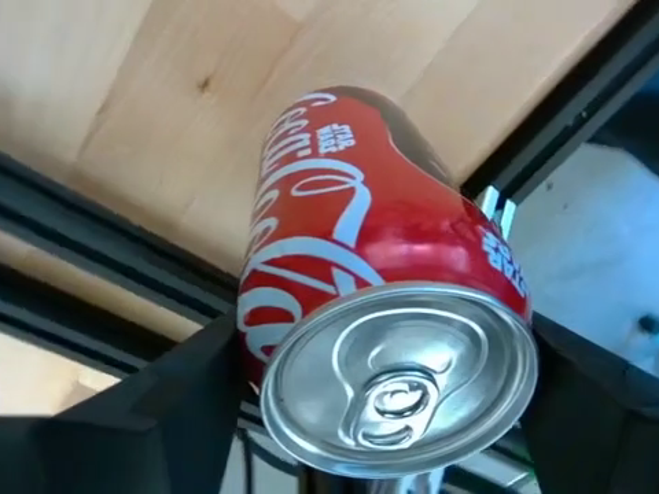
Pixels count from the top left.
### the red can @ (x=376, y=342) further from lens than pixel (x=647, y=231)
No

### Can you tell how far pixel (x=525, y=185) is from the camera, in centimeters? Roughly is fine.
21 centimeters

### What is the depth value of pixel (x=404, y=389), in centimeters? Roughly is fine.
8 centimeters

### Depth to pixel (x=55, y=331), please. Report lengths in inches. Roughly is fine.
9 inches

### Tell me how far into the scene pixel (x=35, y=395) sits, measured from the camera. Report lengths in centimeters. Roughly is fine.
27 centimeters

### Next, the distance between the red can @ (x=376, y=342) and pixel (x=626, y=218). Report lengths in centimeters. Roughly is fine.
142 centimeters

